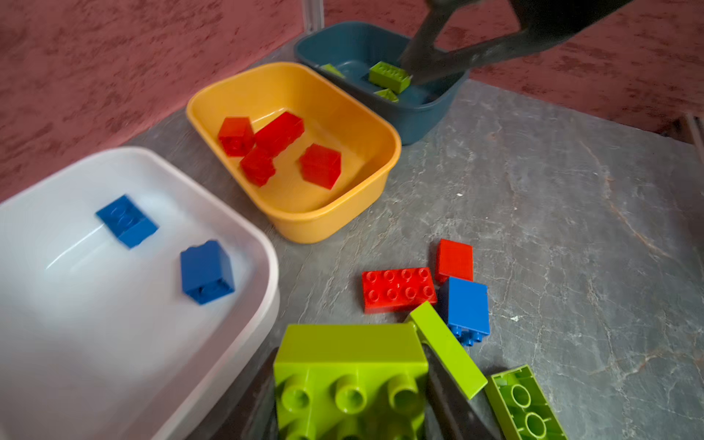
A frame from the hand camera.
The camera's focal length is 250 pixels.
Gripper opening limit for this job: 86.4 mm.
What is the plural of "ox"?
Oxen.
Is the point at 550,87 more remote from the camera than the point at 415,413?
Yes.
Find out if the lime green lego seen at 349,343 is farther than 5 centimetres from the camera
Yes.
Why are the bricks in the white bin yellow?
They're blue, not yellow.
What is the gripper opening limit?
The gripper opening limit is 86.4 mm.
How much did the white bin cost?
I can't tell its price from a photo.
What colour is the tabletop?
The tabletop is grey.
